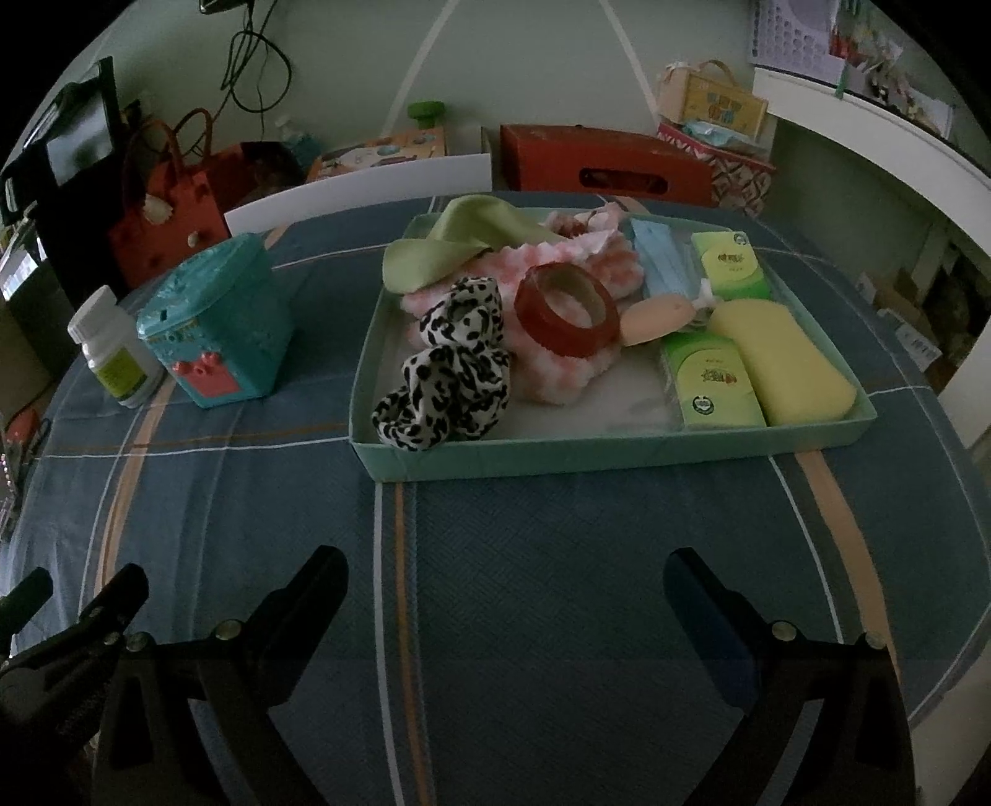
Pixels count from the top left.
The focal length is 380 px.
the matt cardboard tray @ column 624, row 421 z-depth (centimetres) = 18.0
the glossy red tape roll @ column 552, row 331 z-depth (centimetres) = 17.0
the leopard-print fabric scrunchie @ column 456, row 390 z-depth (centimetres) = 13.5
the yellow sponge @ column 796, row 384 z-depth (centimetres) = 15.7
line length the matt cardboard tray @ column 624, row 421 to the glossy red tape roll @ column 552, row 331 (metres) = 0.056
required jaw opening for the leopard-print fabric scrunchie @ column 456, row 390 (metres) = 0.037
